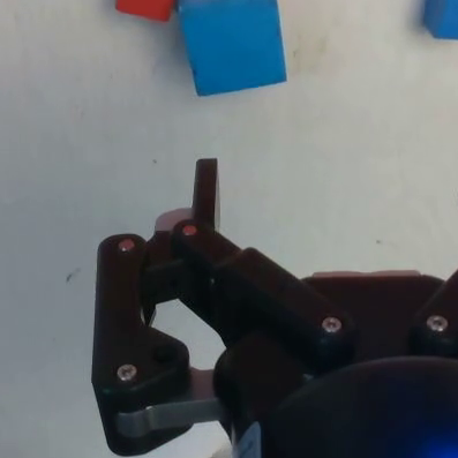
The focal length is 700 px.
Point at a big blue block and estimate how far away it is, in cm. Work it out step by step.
Pixel: (231, 22)
Edges: (185, 37), (280, 23)
Apparent size = sqrt((280 - 185)^2 + (37 - 23)^2) = 96 px
True size ≈ 4.9 cm
Distance = focal length * true size / apparent size = 700 * 4.9 / 96 = 35.7 cm
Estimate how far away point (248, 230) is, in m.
0.506
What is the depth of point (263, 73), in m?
0.378
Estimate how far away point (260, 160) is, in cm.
47.1
